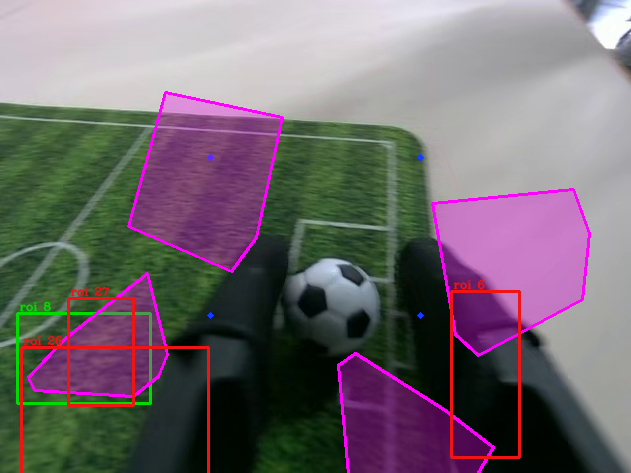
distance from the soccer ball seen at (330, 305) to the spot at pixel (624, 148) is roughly 0.15 metres
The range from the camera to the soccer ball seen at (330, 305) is 0.10 metres.
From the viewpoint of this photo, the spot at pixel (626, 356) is 0.10 metres away.
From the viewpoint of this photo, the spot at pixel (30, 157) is 0.18 metres away.
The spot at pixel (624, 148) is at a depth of 0.16 metres.
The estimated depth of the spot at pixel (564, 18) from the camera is 0.26 metres.
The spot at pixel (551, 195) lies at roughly 0.14 metres from the camera.
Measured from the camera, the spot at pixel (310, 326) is 0.10 metres away.
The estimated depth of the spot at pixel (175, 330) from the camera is 0.11 metres.
